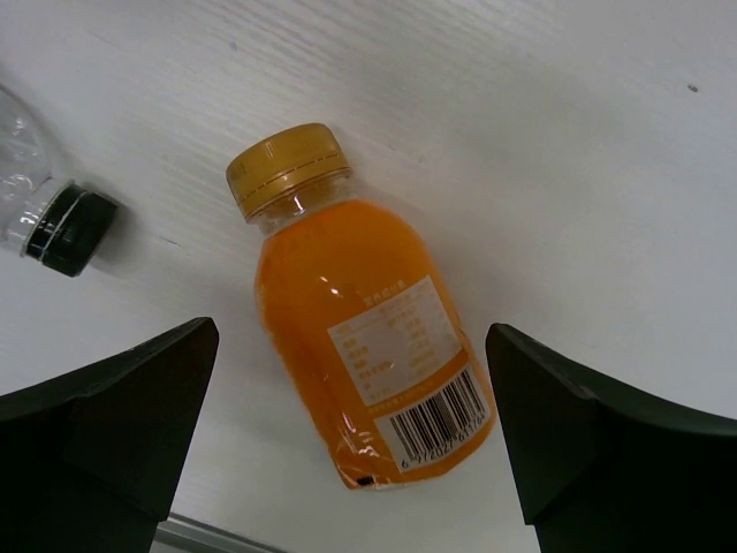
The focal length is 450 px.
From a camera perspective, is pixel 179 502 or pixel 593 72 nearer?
pixel 593 72

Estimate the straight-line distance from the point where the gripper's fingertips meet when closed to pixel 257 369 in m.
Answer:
0.082

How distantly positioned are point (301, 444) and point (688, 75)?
22.8cm

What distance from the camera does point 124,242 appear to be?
19.0 cm

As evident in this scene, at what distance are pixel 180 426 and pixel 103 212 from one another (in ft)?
0.300

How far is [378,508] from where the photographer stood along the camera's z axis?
24.8 cm

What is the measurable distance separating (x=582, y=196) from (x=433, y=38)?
0.272 feet

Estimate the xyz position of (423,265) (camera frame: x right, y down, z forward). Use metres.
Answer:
(0.018, -0.006, 0.147)

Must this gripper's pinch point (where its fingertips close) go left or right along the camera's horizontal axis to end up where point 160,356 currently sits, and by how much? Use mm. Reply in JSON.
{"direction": "left", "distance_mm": 46}

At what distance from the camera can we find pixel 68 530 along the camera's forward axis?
80 mm

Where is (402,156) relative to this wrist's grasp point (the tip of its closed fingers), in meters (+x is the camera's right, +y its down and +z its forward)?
(0.019, -0.065, 0.024)

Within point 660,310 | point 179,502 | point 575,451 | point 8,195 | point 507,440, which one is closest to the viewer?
point 575,451

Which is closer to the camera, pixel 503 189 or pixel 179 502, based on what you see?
pixel 503 189

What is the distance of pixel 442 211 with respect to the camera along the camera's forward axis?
0.595ft

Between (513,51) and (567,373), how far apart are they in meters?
0.119

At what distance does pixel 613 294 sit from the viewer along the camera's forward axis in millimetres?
194

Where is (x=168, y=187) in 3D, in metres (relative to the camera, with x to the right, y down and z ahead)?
(-0.080, -0.039, 0.180)

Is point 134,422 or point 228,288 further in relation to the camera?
point 228,288

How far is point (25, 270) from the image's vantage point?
0.196 meters

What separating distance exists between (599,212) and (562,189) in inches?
0.74

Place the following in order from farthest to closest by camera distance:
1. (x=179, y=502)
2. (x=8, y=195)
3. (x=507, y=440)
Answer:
1. (x=179, y=502)
2. (x=8, y=195)
3. (x=507, y=440)

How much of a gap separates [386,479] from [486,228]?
0.103 metres

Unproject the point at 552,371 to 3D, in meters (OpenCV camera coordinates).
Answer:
(0.040, 0.019, 0.099)

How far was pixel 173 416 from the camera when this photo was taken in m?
0.120

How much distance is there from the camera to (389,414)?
0.442 feet

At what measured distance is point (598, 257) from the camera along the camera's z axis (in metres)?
0.188

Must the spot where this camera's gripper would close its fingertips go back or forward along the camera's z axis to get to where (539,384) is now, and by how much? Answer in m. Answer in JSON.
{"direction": "back", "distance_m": 0.045}
